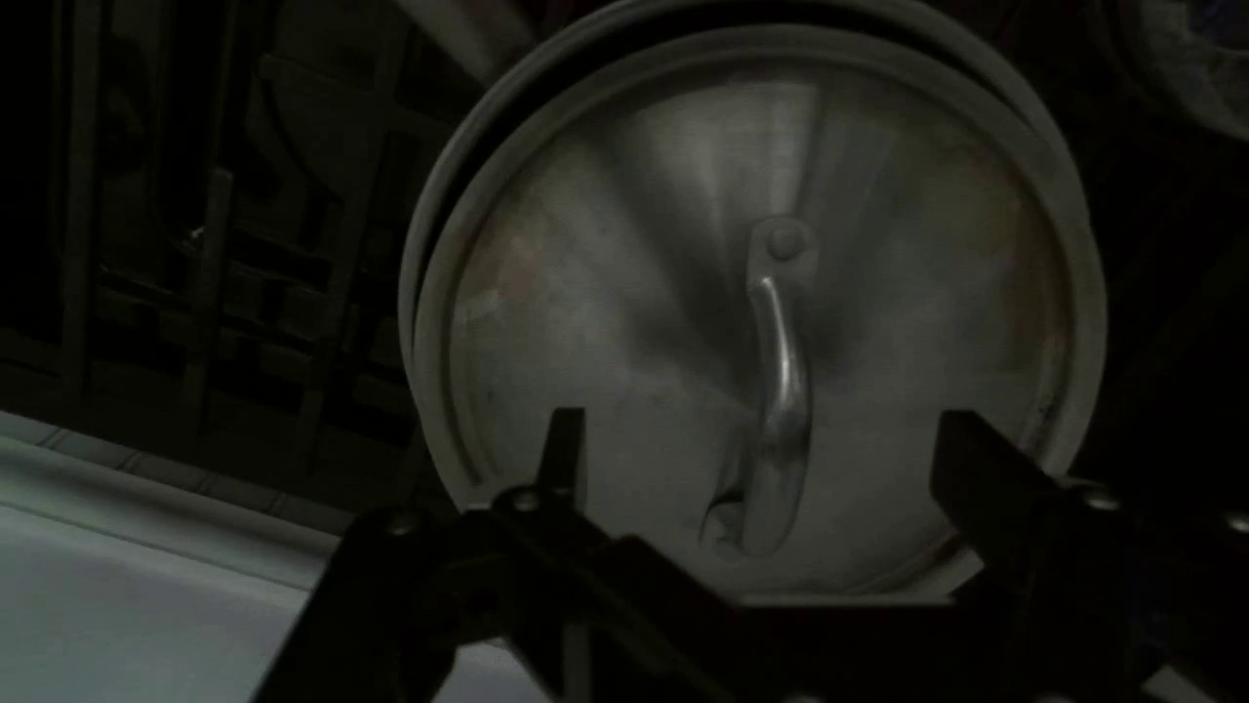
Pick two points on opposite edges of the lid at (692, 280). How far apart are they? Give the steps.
True size: about 18.8 cm
Opposite edges: (456, 204), (1089, 409)
Size in pixels = sqrt((1089 - 456)^2 + (409 - 204)^2) = 665 px
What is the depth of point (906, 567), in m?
0.229
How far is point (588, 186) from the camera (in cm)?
18.8
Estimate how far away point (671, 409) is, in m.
0.210
